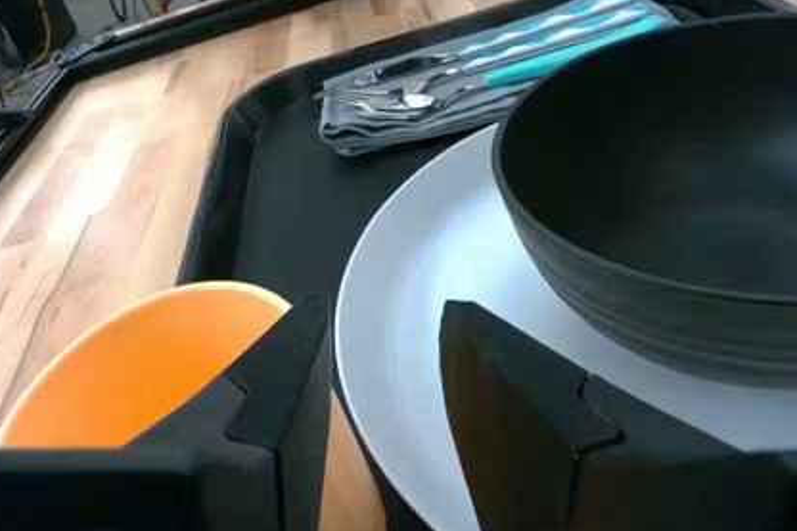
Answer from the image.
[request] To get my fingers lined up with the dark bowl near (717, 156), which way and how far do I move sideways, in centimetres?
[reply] 15.0 right
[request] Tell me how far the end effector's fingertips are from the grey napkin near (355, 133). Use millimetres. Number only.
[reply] 294
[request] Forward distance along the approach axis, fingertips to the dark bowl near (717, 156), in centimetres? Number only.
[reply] 15.2
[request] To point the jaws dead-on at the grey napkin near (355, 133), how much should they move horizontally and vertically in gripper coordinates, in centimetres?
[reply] 0.5 right, 3.2 down
